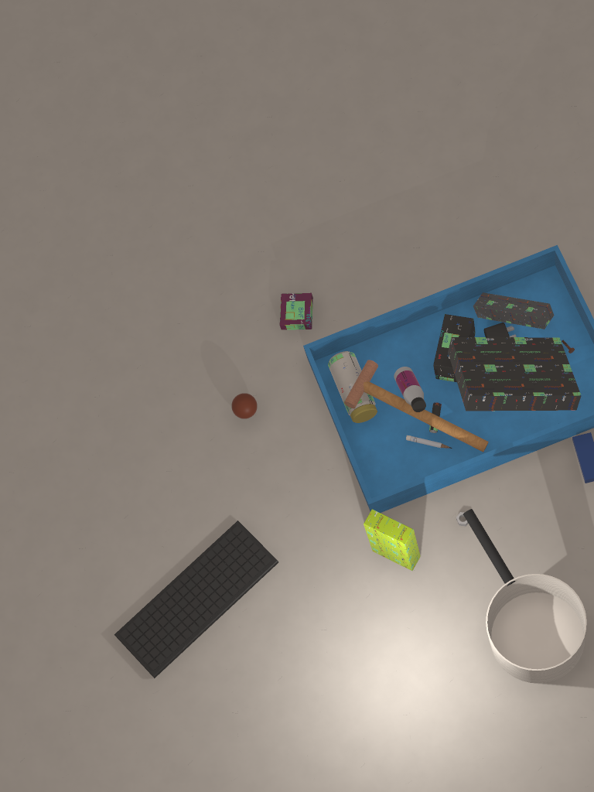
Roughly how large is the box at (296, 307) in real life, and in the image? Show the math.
True size ≈ 8.4 cm
Edges: (296, 293), (296, 329)
Size in the image = 329 − 293 = 36 px
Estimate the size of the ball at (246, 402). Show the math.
True size ≈ 5.6 cm
Edges: (235, 414), (253, 396)
Size in the image = √((253 − 235)² + (414 − 396)²) = 25 px
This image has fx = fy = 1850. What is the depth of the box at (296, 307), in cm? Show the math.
Distance = focal length × true size / size in the image = 1850 × 8.4 / 36 = 431.7 cm
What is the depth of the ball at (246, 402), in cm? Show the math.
Distance = focal length × true size / size in the image = 1850 × 5.6 / 25 = 414.4 cm
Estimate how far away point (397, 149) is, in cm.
429.2
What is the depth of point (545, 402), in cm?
387.4
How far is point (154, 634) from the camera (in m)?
3.90
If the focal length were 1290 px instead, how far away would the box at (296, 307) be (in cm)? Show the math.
Distance = focal length × true size / size in the image = 1290 × 8.4 / 36 = 301.0 cm
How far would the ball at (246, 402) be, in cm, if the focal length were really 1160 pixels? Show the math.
Distance = focal length × true size / size in the image = 1160 × 5.6 / 25 = 259.8 cm
